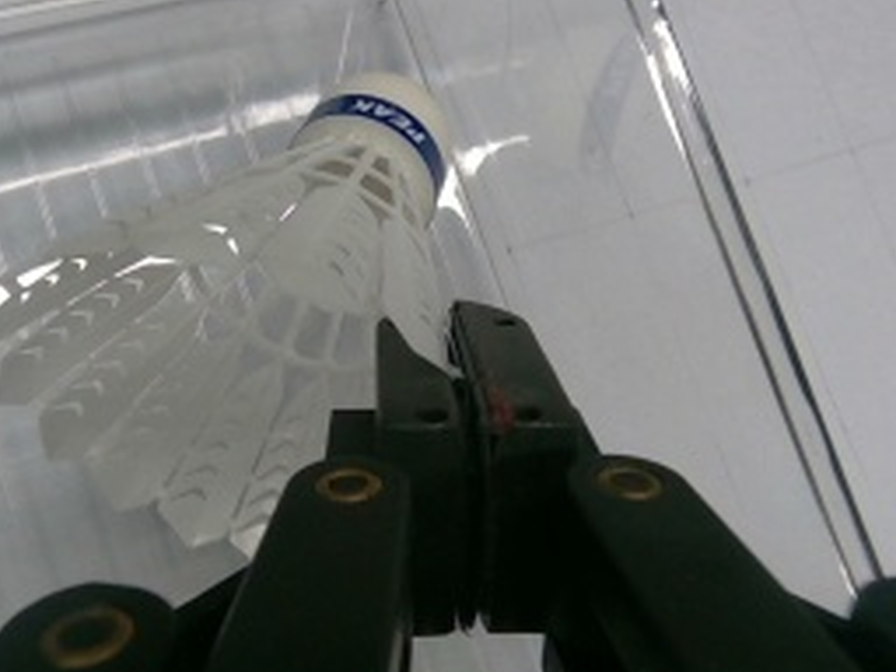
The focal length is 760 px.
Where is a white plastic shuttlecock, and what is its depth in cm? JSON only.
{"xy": [187, 323], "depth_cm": 12.7}
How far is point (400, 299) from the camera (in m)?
0.120
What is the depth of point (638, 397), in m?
0.163
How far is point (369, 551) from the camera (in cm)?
6.9
